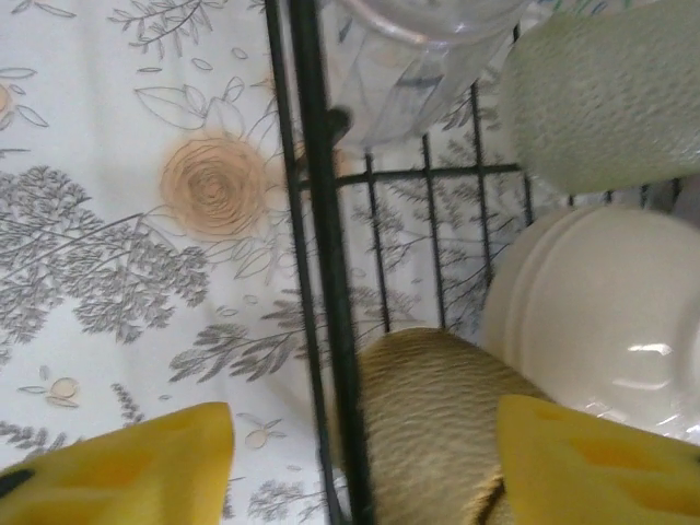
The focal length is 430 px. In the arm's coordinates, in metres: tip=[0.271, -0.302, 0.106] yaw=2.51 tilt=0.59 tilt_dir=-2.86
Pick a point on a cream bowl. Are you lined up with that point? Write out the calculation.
Cream bowl: pixel (602, 316)
Spot straight below the gripper: (277, 348)
Gap right in the picture ~ 0.096 m
Gap up in the picture ~ 0.014 m
Picture right, in the arm's axes = (cos(yaw), sin(yaw)) = (cos(2.51), sin(2.51)) = (-0.807, 0.590)
Picture up, in the arm's axes = (-sin(yaw), cos(yaw)) = (-0.590, -0.807)
Move = gap right * picture right + gap up * picture up = 0.096 * (-0.807, 0.590) + 0.014 * (-0.590, -0.807) = (-0.086, 0.045) m
Target = tip + move = (0.271, -0.302) + (-0.086, 0.045) = (0.185, -0.257) m
Distance to move = sqrt((-0.086)**2 + 0.045**2) = 0.097 m
Lined up (within 0.02 m)? 0.097 >= 0.02, so no
